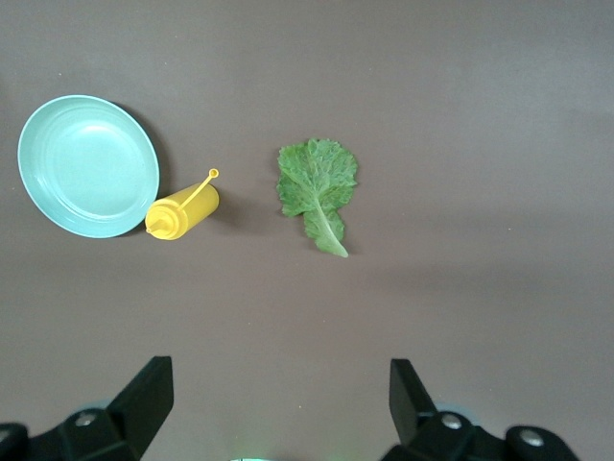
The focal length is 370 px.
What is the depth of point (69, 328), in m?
0.609
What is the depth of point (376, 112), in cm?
50.8
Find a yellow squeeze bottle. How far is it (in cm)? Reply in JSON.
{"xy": [183, 210], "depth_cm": 41.1}
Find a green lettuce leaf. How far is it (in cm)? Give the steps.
Position in the image: (317, 187)
Edge pixels: (312, 240), (319, 139)
Apparent span = √((319 - 312)² + (240 - 139)²) = 101 px
Real span ≈ 14.2 cm
Depth = focal length × real span / apparent span = 370 × 14.2 / 101 = 52.0 cm
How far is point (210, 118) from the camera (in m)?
0.516
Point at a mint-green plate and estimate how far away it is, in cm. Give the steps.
Position in the image: (86, 163)
Edge pixels: (18, 166), (158, 166)
Apparent span = 158 - 18 = 140 px
Real span ≈ 19.9 cm
Depth = focal length × real span / apparent span = 370 × 19.9 / 140 = 52.6 cm
